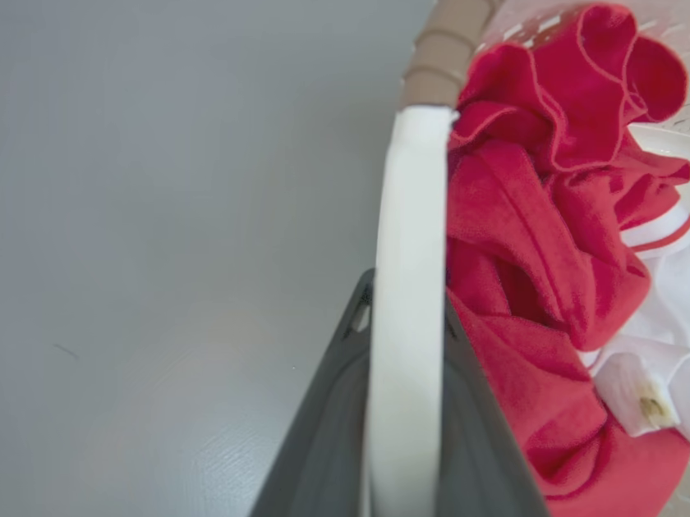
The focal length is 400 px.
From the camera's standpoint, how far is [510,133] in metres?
0.134

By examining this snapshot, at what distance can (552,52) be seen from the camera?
0.132 meters

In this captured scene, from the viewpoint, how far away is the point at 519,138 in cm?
13.5

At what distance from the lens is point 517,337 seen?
0.403 feet

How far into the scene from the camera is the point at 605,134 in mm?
131
